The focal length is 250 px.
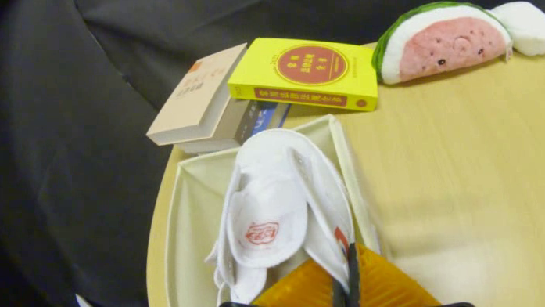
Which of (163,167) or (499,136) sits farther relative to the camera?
(163,167)

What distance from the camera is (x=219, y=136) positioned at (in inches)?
17.20

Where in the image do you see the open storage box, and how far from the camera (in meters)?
(191,225), 0.262 meters

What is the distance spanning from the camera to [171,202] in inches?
10.06

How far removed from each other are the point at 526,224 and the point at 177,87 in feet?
2.40

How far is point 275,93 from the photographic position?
430 mm

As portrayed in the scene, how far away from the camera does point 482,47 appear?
0.30m

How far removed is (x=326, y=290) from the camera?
9.7 cm

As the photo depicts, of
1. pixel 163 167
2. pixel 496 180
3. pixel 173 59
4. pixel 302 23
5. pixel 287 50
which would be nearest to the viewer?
pixel 496 180

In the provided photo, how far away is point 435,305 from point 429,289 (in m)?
0.21

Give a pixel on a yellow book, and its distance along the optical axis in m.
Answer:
[308,73], 0.428 m

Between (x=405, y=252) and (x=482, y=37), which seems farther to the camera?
(x=482, y=37)

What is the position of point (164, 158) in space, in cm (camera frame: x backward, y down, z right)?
(-96.5, 3.1, -45.1)

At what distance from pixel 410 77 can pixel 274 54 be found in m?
0.27

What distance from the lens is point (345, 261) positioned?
4.55 inches

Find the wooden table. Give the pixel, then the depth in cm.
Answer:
(511, 162), 23.1 cm

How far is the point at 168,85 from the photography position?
0.84m

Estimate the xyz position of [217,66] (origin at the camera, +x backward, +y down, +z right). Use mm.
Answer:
(-541, -220, -138)

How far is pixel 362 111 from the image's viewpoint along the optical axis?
418mm

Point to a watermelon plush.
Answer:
(444,41)

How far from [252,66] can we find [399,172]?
13.44 inches
